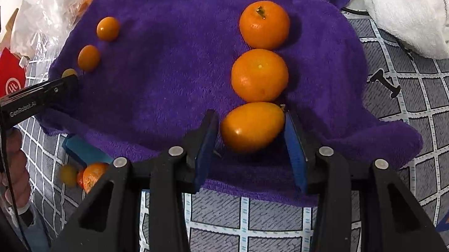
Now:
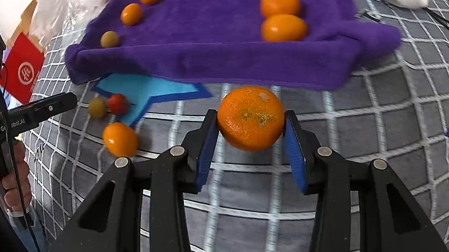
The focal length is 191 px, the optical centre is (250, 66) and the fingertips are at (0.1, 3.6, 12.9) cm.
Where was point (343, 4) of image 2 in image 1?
[355, 76]
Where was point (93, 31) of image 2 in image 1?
[54, 76]
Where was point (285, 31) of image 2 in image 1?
[259, 132]
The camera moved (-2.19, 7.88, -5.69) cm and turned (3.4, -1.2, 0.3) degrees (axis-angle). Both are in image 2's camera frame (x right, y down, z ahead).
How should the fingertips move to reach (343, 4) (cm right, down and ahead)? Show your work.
Match in image 1: (355, 76)
Lens distortion: too large to triangulate
Estimated depth ≈ 17.2 cm
Right of the camera ≈ 9.6 cm
Down from the camera ≈ -6.4 cm
From the fingertips = (right, down, depth) − fingertips = (9.6, -6.4, 17.2) − (0.1, 3.6, 12.9) = (9.5, -10.0, 4.3) cm
Between the fingers? no
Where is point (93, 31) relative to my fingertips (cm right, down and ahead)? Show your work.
Match in image 1: (54, 76)
Lens distortion: too large to triangulate
Estimated depth ≈ 21.3 cm
Right of the camera ≈ -23.8 cm
Down from the camera ≈ -5.4 cm
From the fingertips = (right, down, depth) − fingertips = (-23.8, -5.4, 21.3) − (0.1, 3.6, 12.9) = (-23.9, -9.0, 8.4) cm
Between the fingers? no
